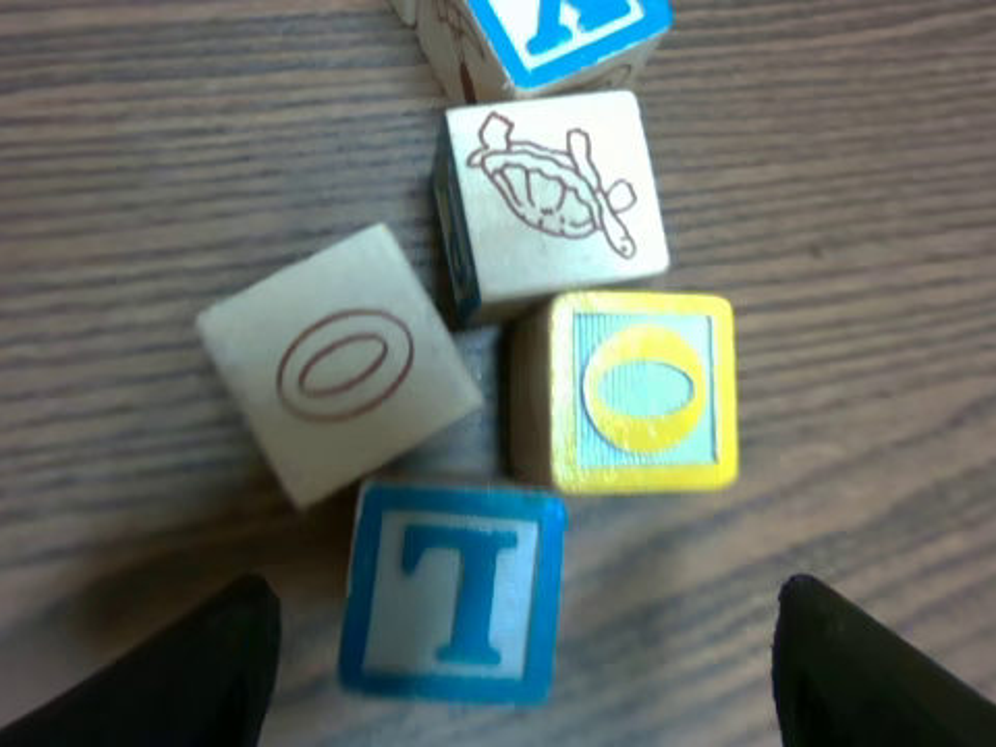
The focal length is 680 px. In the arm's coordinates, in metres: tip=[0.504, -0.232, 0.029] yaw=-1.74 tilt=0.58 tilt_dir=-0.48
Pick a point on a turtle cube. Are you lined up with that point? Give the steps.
Turtle cube: pixel (544, 169)
Where the gripper would land: (510, 613)
Gap right in the image ~ 0.004 m
Gap up in the image ~ 0.065 m
Image right, in the arm's axes = (cos(yaw), sin(yaw)) = (cos(-1.74), sin(-1.74)) = (-0.168, -0.986)
Image up, in the arm's axes = (-sin(yaw), cos(yaw)) = (0.986, -0.168)
Move = gap right * image right + gap up * image up = 0.004 * (-0.168, -0.986) + 0.065 * (0.986, -0.168) = (0.063, -0.015) m
New position = tip + move = (0.504, -0.232) + (0.063, -0.015) = (0.567, -0.247) m
Length of the move = sqrt(0.063**2 + (-0.015)**2) = 0.065 m
Lined up (within 0.02 m)? 0.065 >= 0.02, so no
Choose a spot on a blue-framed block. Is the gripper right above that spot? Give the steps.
Blue-framed block: pixel (544, 52)
Where the gripper would land: (510, 613)
Gap right in the image ~ 0.004 m
Gap up in the image ~ 0.083 m
Image right, in the arm's axes = (cos(yaw), sin(yaw)) = (cos(-1.74), sin(-1.74)) = (-0.168, -0.986)
Image up, in the arm's axes = (-sin(yaw), cos(yaw)) = (0.986, -0.168)
Move = gap right * image right + gap up * image up = 0.004 * (-0.168, -0.986) + 0.083 * (0.986, -0.168) = (0.081, -0.018) m
New position = tip + move = (0.504, -0.232) + (0.081, -0.018) = (0.585, -0.250) m
Length of the move = sqrt(0.081**2 + (-0.018)**2) = 0.083 m
Lined up (within 0.02 m)? 0.083 >= 0.02, so no
